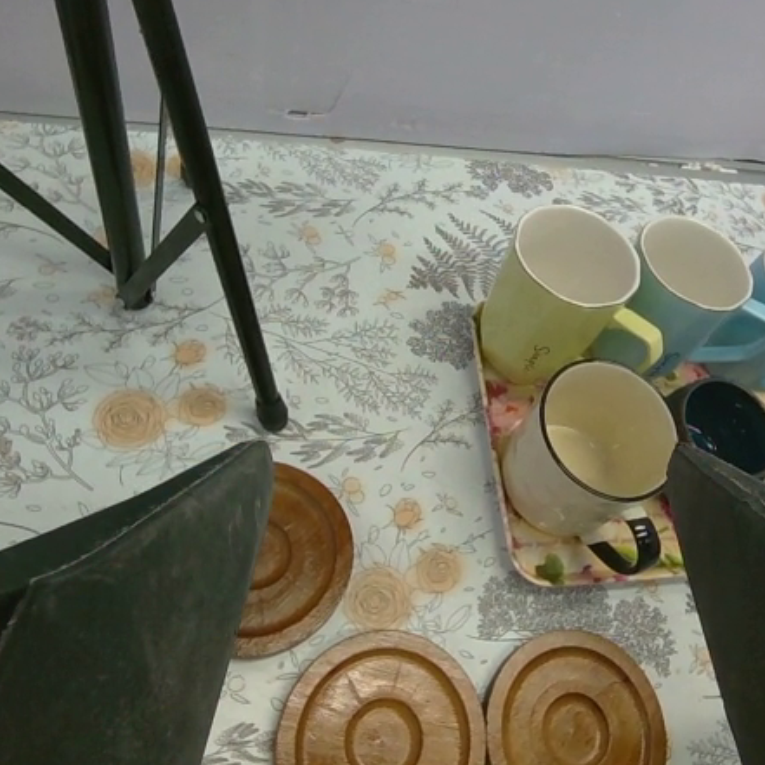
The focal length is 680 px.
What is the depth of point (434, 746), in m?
0.355
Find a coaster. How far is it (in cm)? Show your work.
Position in the image: (384, 712)
Edge pixels: (285, 710), (479, 710)
Apparent size = 479 − 285 = 194 px
Real size ≈ 10.2 cm
Depth = focal length × real size / apparent size = 680 × 10.2 / 194 = 35.8 cm
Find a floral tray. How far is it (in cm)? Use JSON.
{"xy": [547, 559], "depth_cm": 43.3}
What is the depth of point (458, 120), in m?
0.605
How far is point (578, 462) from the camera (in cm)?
45.4
